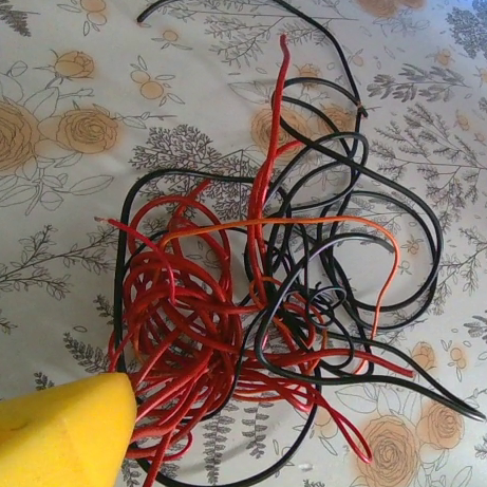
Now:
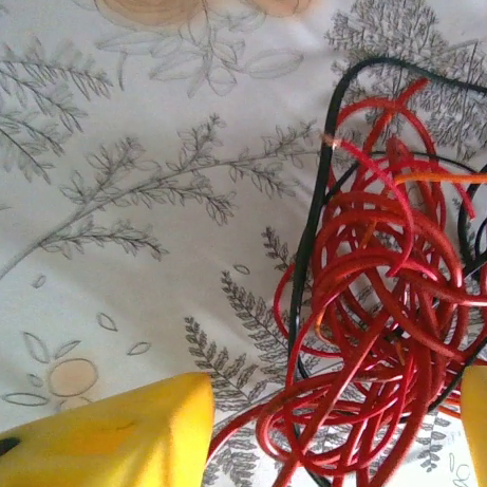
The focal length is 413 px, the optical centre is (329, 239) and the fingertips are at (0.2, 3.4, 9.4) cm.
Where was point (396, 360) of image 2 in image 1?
[194, 362]
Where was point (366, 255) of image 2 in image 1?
[150, 292]
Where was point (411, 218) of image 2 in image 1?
[166, 260]
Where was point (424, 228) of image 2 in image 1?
[184, 266]
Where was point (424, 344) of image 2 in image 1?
[207, 346]
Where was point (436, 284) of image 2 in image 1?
[206, 302]
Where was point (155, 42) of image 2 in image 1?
out of view
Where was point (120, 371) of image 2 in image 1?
out of view
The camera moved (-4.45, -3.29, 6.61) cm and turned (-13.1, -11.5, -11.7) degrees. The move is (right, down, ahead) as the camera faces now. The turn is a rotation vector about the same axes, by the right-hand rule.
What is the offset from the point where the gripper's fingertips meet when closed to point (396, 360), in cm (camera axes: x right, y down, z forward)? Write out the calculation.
Match in image 1: (194, 362)
Lens distortion: small
Corrected for the turn = (194, 362) rotated by (13.1, 11.5, 11.7) degrees = (273, 242)
Parallax in x = 273 - 396 = -123 px
Pixels from centre = 273 - 329 = -56 px
Depth = (focal length * move right - pixels from centre * move ahead) / parallax = (413 * (-4.45) - (-56) * 6.61) / (-123) = (-1837.85 - (-370.16)) / (-123) = -1467.69 / (-123) = 11.9 cm
Right of the camera = (x - centre x) * depth / focal length = (396 - 329) * 11.9 / 413 = 1.9 cm
Down from the camera = (y - centre y) * depth / focal length = (360 - 239) * 11.9 / 413 = 3.5 cm
From the fingertips = (right, down, depth) - fingertips = (1.9, 3.5, 11.9) - (0.2, 3.4, 9.4) = (1.7, 0.1, 2.5) cm
Would closing now pinch that exact spot? no
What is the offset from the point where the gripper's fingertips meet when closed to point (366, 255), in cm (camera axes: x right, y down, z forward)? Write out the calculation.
Match in image 1: (150, 292)
Lens distortion: small
Corrected for the turn = (150, 292) rotated by (13.1, 11.5, 11.7) degrees = (244, 170)
Parallax in x = 244 - 366 = -122 px
Pixels from centre = 244 - 329 = -85 px
Depth = (focal length * move right - pixels from centre * move ahead) / parallax = (413 * (-4.45) - (-85) * 6.61) / (-122) = (-1837.85 - (-561.85)) / (-122) = -1276 / (-122) = 10.5 cm
Right of the camera = (x - centre x) * depth / focal length = (366 - 329) * 10.5 / 413 = 0.9 cm
Down from the camera = (y - centre y) * depth / focal length = (255 - 239) * 10.5 / 413 = 0.4 cm
From the fingertips = (right, down, depth) - fingertips = (0.9, 0.4, 10.5) - (0.2, 3.4, 9.4) = (0.7, -3.0, 1.1) cm
Would closing now pinch that exact spot? no
